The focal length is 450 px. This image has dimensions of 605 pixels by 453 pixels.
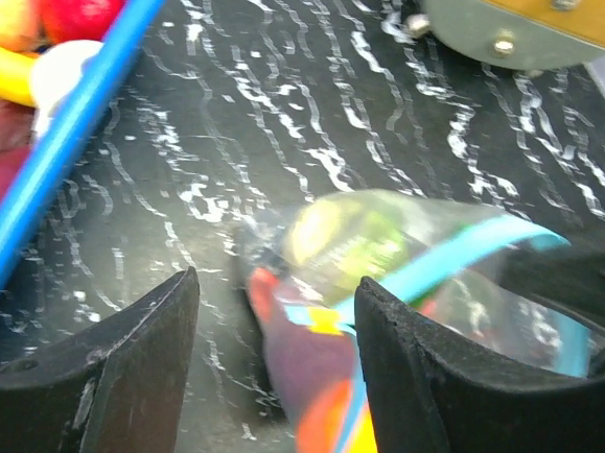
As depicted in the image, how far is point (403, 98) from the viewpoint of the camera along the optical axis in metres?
0.504

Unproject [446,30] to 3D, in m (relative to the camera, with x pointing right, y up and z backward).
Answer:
(0.153, 0.208, -0.486)

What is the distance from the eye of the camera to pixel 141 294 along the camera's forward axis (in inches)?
15.02

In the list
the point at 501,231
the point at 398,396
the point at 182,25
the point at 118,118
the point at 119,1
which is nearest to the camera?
the point at 398,396

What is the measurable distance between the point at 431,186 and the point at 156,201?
28.5 cm

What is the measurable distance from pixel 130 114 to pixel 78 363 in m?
0.379

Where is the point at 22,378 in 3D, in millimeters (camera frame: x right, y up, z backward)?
(-41, -22, -63)

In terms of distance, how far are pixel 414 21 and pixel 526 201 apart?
0.241 m

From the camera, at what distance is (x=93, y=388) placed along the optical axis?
0.070 meters

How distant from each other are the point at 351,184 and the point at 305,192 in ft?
0.164

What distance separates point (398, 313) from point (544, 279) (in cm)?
10.7

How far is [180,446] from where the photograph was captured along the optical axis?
36.7 centimetres

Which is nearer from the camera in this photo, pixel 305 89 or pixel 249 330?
pixel 249 330

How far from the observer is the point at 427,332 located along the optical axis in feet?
0.314

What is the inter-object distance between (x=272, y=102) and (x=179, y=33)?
0.114 metres

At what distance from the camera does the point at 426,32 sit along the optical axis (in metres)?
0.533

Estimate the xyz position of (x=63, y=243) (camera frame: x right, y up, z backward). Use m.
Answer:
(-0.202, -0.015, -0.371)

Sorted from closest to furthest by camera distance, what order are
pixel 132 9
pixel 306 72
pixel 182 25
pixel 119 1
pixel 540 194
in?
pixel 132 9, pixel 119 1, pixel 182 25, pixel 306 72, pixel 540 194

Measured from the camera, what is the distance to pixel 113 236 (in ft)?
1.260

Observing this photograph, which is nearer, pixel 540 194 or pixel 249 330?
pixel 249 330

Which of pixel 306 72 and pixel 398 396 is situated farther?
pixel 306 72

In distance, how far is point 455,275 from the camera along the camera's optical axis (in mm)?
187

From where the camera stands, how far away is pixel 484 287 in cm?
19.6
